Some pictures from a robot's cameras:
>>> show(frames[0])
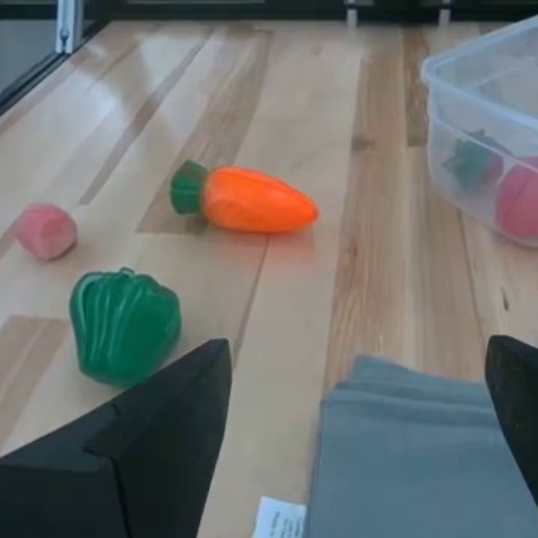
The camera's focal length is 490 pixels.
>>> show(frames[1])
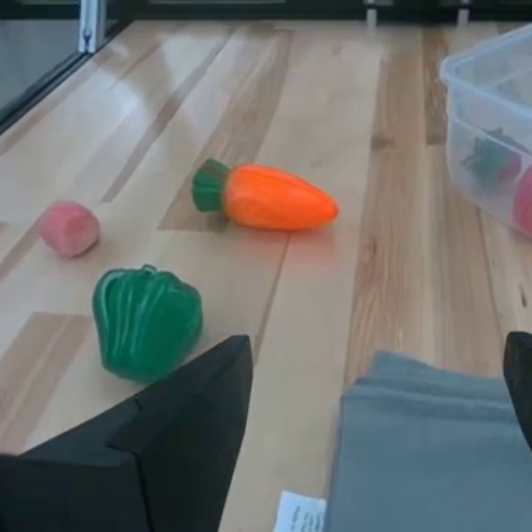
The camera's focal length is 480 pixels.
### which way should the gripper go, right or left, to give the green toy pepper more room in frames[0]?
Right.

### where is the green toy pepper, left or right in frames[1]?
Left.

